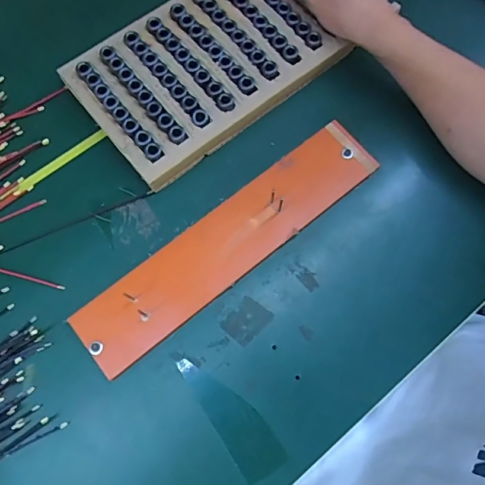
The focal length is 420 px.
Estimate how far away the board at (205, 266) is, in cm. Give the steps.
Edges: (87, 350), (355, 140)
Physical size ≈ 34.1 cm
Apparent size = sqrt((355 - 87)^2 + (350 - 140)^2) = 340 px
Distance = focal length * physical size / apparent size = 420 * 34.1 / 340 = 42.1 cm
